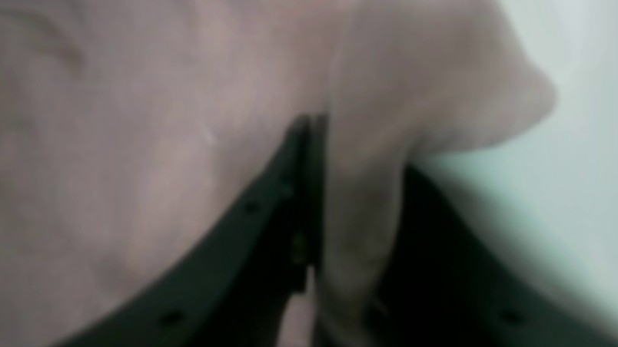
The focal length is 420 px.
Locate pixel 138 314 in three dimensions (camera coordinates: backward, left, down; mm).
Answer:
(-61, 23, 19)

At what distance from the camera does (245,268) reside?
0.232 ft

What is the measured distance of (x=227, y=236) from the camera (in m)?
0.077

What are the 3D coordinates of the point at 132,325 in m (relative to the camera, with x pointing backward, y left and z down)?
(-0.058, 0.023, 0.020)

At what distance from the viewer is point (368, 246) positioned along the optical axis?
93 mm

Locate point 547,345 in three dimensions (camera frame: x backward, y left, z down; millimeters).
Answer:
(-51, -30, 22)

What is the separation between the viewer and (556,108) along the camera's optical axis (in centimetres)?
11.0

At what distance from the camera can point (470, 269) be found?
6.7 cm

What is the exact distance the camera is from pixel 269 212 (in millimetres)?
82

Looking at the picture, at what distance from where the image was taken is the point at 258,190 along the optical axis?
90 millimetres

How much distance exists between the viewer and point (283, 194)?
3.47 inches

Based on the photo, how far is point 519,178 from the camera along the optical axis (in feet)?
0.369
